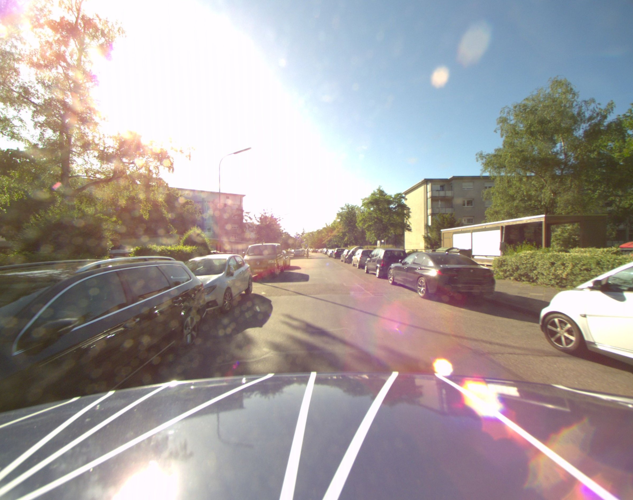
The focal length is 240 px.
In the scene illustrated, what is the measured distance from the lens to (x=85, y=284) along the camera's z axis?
240cm

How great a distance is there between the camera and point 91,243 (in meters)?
8.23

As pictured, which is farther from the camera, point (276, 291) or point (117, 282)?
point (276, 291)

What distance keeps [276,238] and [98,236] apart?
1792 inches

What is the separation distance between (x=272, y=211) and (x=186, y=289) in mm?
52007

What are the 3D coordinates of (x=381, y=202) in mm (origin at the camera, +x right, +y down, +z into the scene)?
(11305, -8152, 42191)

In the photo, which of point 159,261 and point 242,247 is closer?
point 159,261

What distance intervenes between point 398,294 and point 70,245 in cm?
1115

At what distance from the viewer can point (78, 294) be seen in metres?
2.22

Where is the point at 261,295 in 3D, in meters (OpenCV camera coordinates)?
(-2.00, 1.65, 8.72)

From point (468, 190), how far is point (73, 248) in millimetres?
43789

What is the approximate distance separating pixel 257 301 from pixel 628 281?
7.71 m

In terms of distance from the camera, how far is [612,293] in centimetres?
309

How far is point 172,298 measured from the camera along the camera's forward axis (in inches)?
139

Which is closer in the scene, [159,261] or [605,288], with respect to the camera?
[605,288]

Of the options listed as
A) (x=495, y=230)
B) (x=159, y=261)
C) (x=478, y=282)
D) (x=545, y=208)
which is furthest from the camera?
(x=545, y=208)

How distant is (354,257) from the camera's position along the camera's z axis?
19.8 m

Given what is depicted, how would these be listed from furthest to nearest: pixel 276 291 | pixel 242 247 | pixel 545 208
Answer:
pixel 242 247 > pixel 545 208 > pixel 276 291

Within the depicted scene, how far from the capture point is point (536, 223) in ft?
47.7

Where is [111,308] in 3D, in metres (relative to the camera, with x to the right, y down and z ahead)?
(-2.09, 0.59, 2.43)

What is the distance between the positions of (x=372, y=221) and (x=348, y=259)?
1725cm

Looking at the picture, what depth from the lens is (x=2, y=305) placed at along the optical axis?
193 centimetres

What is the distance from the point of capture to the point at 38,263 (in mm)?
6133
